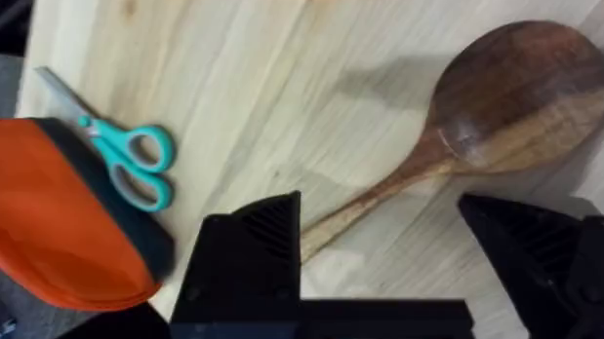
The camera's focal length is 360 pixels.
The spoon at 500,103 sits eighteen centimetres from the camera.
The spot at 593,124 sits seventeen centimetres from the camera.
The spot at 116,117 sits thirty-three centimetres from the camera.
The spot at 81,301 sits twenty-seven centimetres from the camera.
